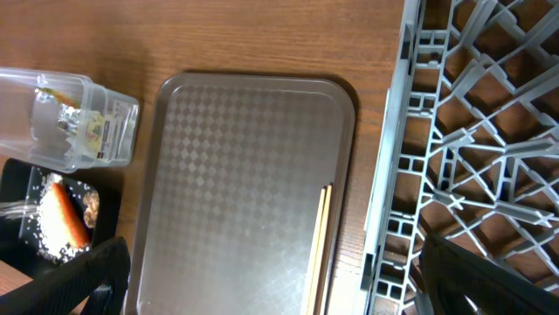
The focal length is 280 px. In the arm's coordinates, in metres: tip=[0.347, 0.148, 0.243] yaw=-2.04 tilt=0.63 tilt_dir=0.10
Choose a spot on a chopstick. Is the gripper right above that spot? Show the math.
Chopstick: at (320, 226)
Where the gripper would land: (358, 206)
Offset right in the picture ≈ -0.043 m
Offset up in the picture ≈ -0.025 m
Picture right, in the arm's axes = (cos(yaw), sin(yaw)) = (cos(-2.04), sin(-2.04)) = (-0.452, -0.892)
Picture up, in the arm's axes = (-sin(yaw), cos(yaw)) = (0.892, -0.452)
Move = offset right × picture right + offset up × picture up = -0.043 × (-0.452, -0.892) + (-0.025) × (0.892, -0.452) = (-0.003, 0.050) m
Goal = tip + move = (0.347, 0.148) + (-0.003, 0.050) = (0.344, 0.198) m
Length of the move = √((-0.003)² + 0.050²) = 0.050 m
Lined up (within 0.02 m)? 0.050 ≥ 0.02, so no
